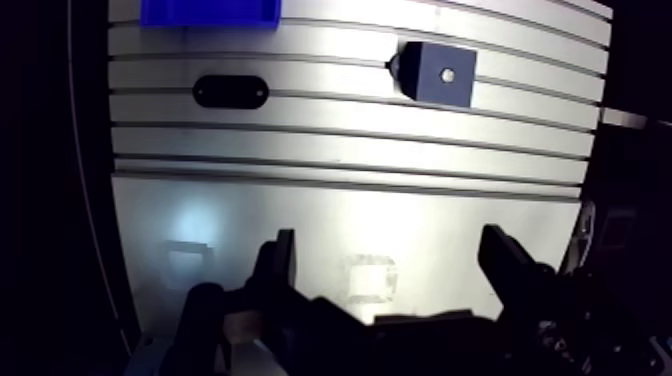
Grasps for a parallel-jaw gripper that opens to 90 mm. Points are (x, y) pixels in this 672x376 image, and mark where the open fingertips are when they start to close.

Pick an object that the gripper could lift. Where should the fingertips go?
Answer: [[427, 106], [436, 38]]

